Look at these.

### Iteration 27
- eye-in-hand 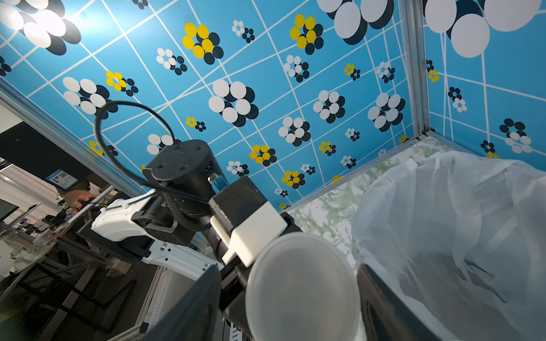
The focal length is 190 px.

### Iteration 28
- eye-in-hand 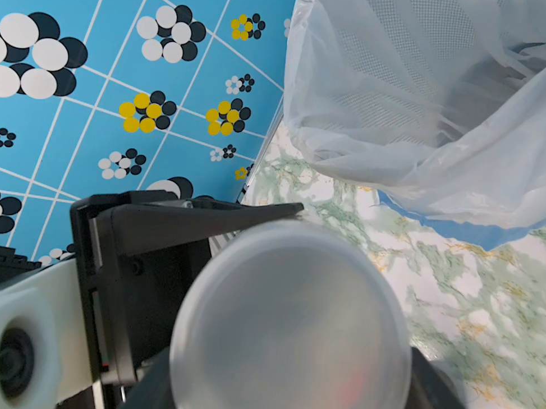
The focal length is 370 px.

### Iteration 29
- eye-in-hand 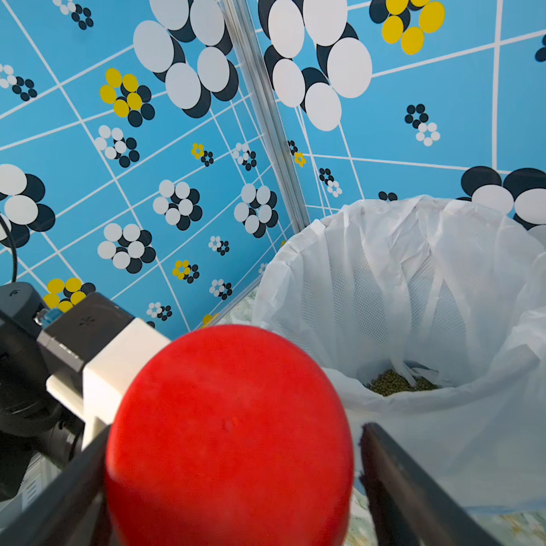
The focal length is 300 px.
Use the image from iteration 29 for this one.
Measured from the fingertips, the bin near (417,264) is 0.34 m away.
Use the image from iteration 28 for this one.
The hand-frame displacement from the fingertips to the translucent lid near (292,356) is 0.00 m right, 0.01 m up and 0.01 m back.
